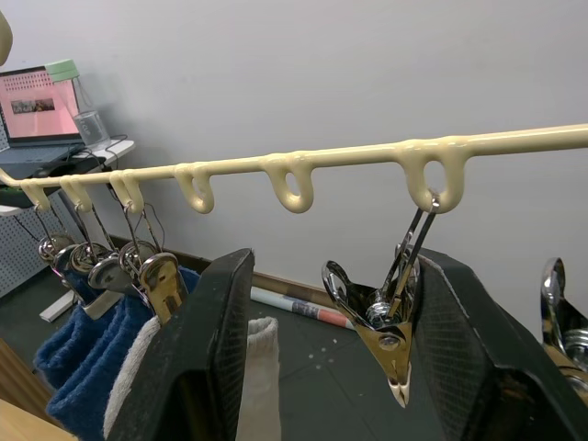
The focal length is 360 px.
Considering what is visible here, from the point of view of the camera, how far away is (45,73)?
0.986m

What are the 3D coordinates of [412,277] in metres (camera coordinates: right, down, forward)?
(0.031, 0.015, 0.094)

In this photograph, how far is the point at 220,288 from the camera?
7.6cm

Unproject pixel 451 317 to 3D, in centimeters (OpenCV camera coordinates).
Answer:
(3.1, 2.0, 7.2)

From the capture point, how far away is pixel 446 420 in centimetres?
7.2

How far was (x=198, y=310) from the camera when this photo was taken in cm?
7.0

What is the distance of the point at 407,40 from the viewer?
0.655 meters

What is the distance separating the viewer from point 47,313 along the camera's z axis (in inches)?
49.92

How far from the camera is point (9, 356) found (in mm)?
424

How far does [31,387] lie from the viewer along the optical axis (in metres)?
0.449

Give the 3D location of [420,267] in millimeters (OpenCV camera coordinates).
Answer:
(31, 12, 90)

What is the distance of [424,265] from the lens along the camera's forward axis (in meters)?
0.088

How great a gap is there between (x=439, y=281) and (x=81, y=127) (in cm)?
110.7

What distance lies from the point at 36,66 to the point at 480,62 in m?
1.123

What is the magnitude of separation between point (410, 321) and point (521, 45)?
2.226 feet
